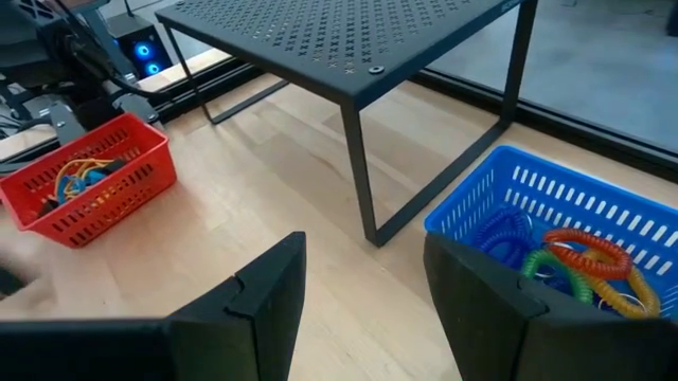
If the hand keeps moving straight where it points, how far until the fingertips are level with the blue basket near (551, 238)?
About 12.5cm along the axis.

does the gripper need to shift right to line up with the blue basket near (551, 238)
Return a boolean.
true

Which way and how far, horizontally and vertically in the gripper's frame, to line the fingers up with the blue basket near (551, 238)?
Move 14.5cm right and 6.6cm down.

